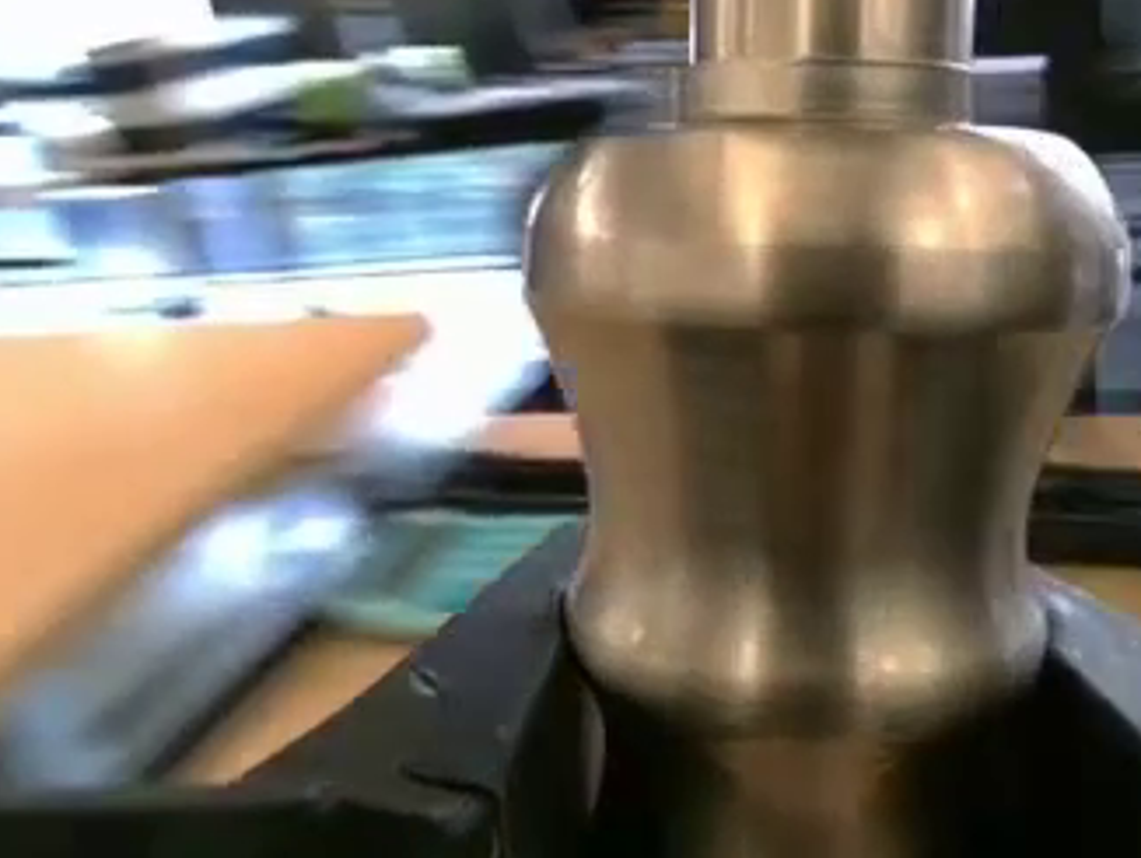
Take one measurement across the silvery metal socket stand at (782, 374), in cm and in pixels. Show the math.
Real size ≈ 3.5 cm
Endpoints: (561, 374), (1079, 374)
Apparent size = 1079 - 561 = 518 px
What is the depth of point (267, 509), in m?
0.785
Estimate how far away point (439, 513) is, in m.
0.764
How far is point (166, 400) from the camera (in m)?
0.916
